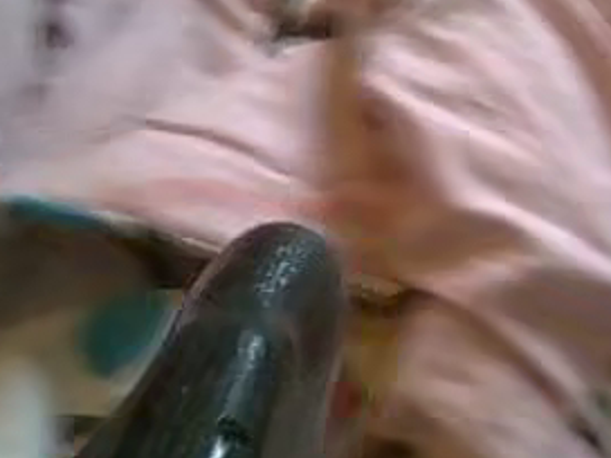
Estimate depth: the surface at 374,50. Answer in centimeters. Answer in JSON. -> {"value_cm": 31.9}
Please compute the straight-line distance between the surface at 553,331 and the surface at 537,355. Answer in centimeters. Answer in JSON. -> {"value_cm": 1.1}
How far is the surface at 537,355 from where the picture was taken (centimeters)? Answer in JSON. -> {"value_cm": 24.2}
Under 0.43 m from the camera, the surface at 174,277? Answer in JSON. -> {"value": true}
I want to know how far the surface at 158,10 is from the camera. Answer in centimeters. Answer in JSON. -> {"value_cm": 44.5}
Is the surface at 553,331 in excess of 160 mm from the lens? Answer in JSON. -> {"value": true}
